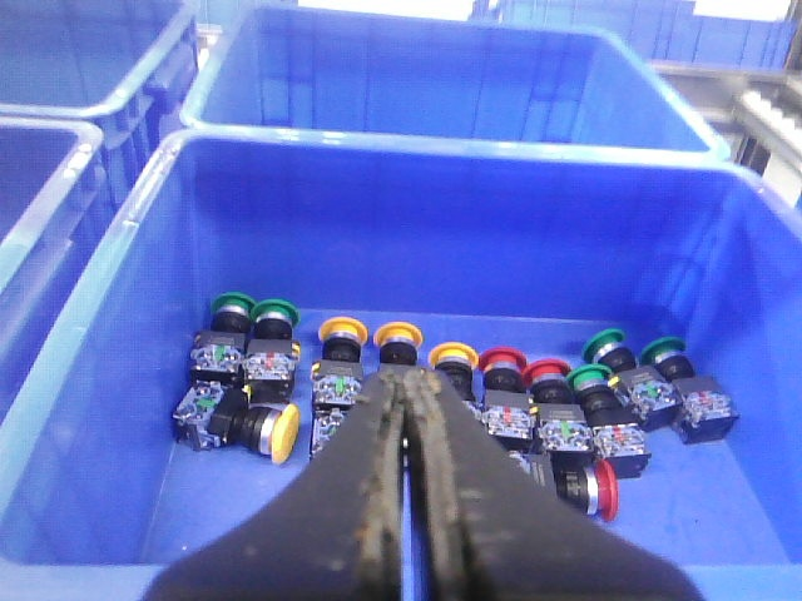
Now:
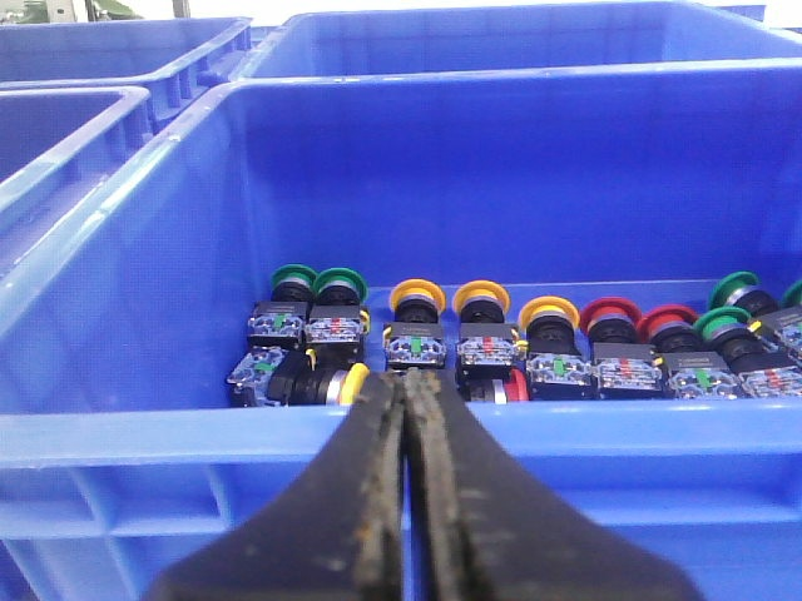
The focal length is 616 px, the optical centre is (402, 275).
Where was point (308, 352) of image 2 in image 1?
[245, 389]
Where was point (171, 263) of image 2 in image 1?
[131, 339]
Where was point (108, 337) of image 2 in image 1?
[85, 433]
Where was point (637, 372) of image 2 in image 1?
[516, 420]
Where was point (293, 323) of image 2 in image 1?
[232, 356]
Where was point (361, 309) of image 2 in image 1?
[293, 343]
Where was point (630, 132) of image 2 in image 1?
[537, 205]
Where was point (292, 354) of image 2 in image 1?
[231, 391]
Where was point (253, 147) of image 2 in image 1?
[201, 189]
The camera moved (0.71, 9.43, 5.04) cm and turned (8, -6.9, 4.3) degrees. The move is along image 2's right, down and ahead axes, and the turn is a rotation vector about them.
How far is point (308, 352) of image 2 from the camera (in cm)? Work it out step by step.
In image 1: (245, 389)
Lens distortion: small
Corrected for the turn = (245, 389) rotated by (-8, 6.9, -4.3) degrees = (330, 486)
Disparity in y = 486 − 352 = 134 px
Pixels from centre = 486 − 275 = 211 px
Depth = (focal length × move down − pixels from centre × move ahead) / disparity = (616 × 9.43 − 211 × 5.04) / 134 = (5808.88 − 1063.44) / 134 = 4745.44 / 134 = 35.4 cm
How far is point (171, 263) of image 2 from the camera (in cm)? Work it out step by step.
In image 1: (131, 339)
Lens distortion: small
Corrected for the turn = (131, 339) rotated by (-8, 6.9, -4.3) degrees = (218, 440)
Disparity in y = 440 − 263 = 177 px
Pixels from centre = 440 − 275 = 165 px
Depth = (focal length × move down − pixels from centre × move ahead) / disparity = (616 × 9.43 − 165 × 5.04) / 177 = (5808.88 − 831.6) / 177 = 4977.28 / 177 = 28.1 cm
